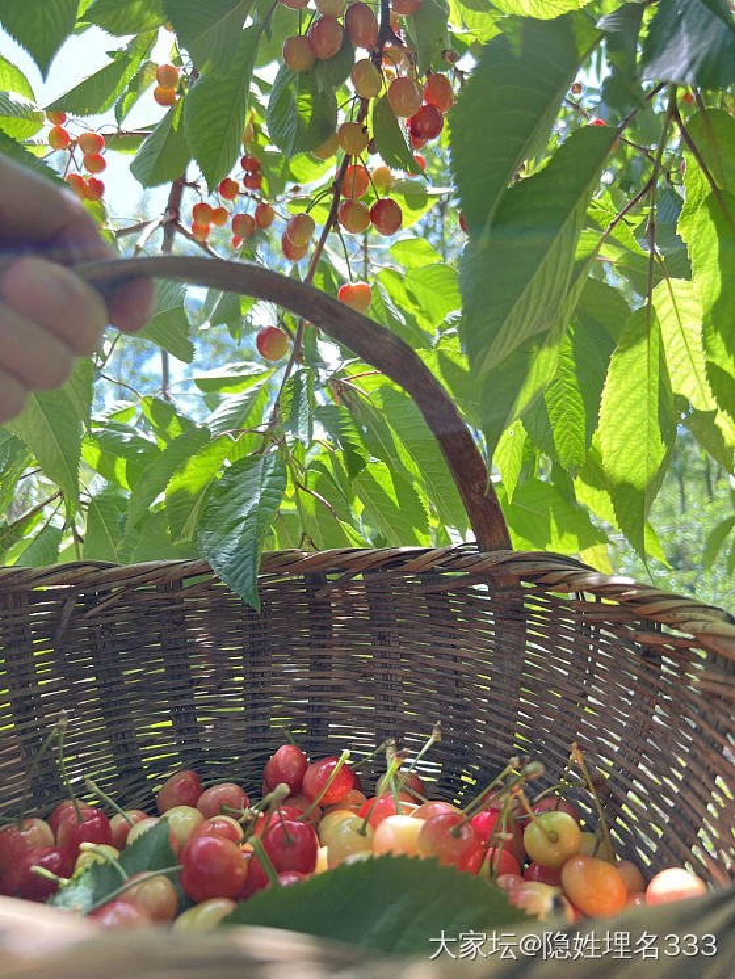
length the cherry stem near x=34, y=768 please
43mm
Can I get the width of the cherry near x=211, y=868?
20mm
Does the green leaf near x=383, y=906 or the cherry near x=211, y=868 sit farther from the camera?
The cherry
